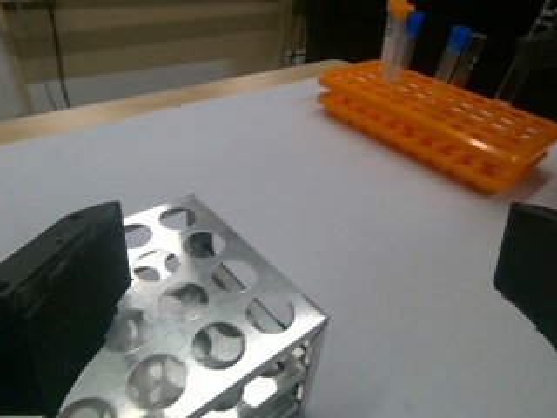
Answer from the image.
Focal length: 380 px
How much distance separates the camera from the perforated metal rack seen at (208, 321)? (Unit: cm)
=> about 13.8 centimeters
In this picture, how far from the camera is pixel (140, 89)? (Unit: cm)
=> about 212.9 centimeters
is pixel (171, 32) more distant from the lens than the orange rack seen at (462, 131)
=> yes
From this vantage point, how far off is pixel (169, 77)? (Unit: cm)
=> about 226.6 centimeters
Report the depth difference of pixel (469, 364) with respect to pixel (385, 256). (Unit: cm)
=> about -6.5 centimeters
